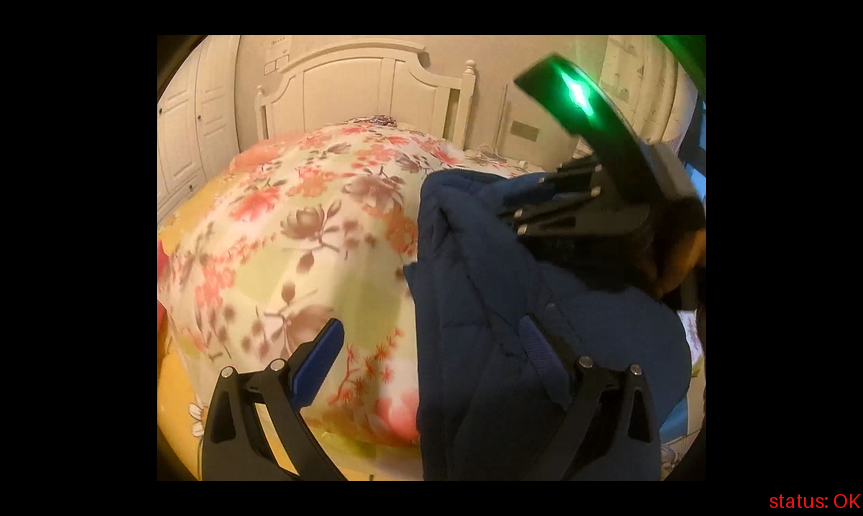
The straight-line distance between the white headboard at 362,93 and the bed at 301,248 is 46.6 inches.
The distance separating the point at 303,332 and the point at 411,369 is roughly 3.2 inches.
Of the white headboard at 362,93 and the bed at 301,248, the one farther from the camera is the white headboard.
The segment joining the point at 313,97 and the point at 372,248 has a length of 52.3 inches.
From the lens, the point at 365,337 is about 5.6 inches away.
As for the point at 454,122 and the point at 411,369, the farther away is the point at 454,122.
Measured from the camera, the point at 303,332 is 4.7 inches away.
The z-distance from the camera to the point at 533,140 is 39.9 inches.
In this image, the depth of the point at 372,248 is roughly 7.3 inches.
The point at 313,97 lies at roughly 32.5 inches from the camera.
